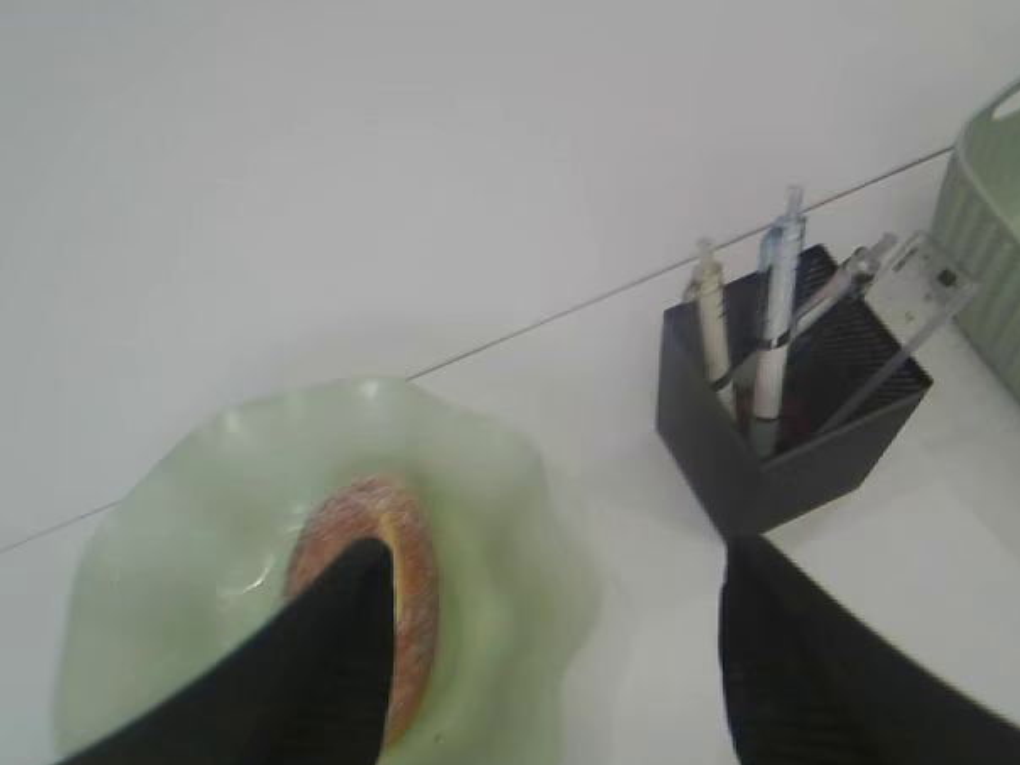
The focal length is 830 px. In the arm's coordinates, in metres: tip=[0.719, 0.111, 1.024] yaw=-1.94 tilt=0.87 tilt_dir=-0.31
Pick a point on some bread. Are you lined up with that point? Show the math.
Bread: pixel (368, 507)
Going straight down, the gripper lands at: (594, 755)
Offset right in the image ≈ -0.092 m
Offset up in the image ≈ 0.091 m
Image right, in the arm's axes = (cos(yaw), sin(yaw)) = (cos(-1.94), sin(-1.94)) = (-0.361, -0.933)
Image up, in the arm's axes = (-sin(yaw), cos(yaw)) = (0.933, -0.361)
Move = offset right × image right + offset up × image up = -0.092 × (-0.361, -0.933) + 0.091 × (0.933, -0.361) = (0.118, 0.053) m
Goal = tip + move = (0.719, 0.111) + (0.118, 0.053) = (0.837, 0.164) m
Length of the move = √(0.118² + 0.053²) = 0.129 m
Lined up (within 0.02 m)? 0.129 ≥ 0.02, so no
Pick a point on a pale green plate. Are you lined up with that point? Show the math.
Pale green plate: pixel (178, 581)
Going straight down, the gripper lands at: (594, 755)
Offset right in the image ≈ -0.182 m
Offset up in the image ≈ 0.068 m
Image right, in the arm's axes = (cos(yaw), sin(yaw)) = (cos(-1.94), sin(-1.94)) = (-0.361, -0.933)
Image up, in the arm's axes = (-sin(yaw), cos(yaw)) = (0.933, -0.361)
Move = offset right × image right + offset up × image up = -0.182 × (-0.361, -0.933) + 0.068 × (0.933, -0.361) = (0.129, 0.145) m
Goal = tip + move = (0.719, 0.111) + (0.129, 0.145) = (0.848, 0.256) m
Length of the move = √(0.129² + 0.145²) = 0.194 m
Lined up (within 0.02 m)? 0.194 ≥ 0.02, so no
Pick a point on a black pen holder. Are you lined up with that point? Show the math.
Black pen holder: pixel (748, 493)
Going straight down, the gripper lands at: (594, 755)
Offset right in the image ≈ 0.063 m
Offset up in the image ≈ 0.084 m
Image right, in the arm's axes = (cos(yaw), sin(yaw)) = (cos(-1.94), sin(-1.94)) = (-0.361, -0.933)
Image up, in the arm's axes = (-sin(yaw), cos(yaw)) = (0.933, -0.361)
Move = offset right × image right + offset up × image up = 0.063 × (-0.361, -0.933) + 0.084 × (0.933, -0.361) = (0.056, -0.089) m
Goal = tip + move = (0.719, 0.111) + (0.056, -0.089) = (0.775, 0.022) m
Length of the move = √(0.056² + (-0.089)²) = 0.105 m
Lined up (within 0.02 m)? 0.105 ≥ 0.02, so no
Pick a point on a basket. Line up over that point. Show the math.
Basket: pixel (985, 223)
Going straight down, the gripper lands at: (594, 755)
Offset right in the image ≈ 0.173 m
Offset up in the image ≈ 0.200 m
Image right, in the arm's axes = (cos(yaw), sin(yaw)) = (cos(-1.94), sin(-1.94)) = (-0.361, -0.933)
Image up, in the arm's axes = (-sin(yaw), cos(yaw)) = (0.933, -0.361)
Move = offset right × image right + offset up × image up = 0.173 × (-0.361, -0.933) + 0.200 × (0.933, -0.361) = (0.124, -0.234) m
Goal = tip + move = (0.719, 0.111) + (0.124, -0.234) = (0.843, -0.123) m
Length of the move = √(0.124² + (-0.234)²) = 0.265 m
Lined up already (within 0.02 m)? 0.265 ≥ 0.02, so no
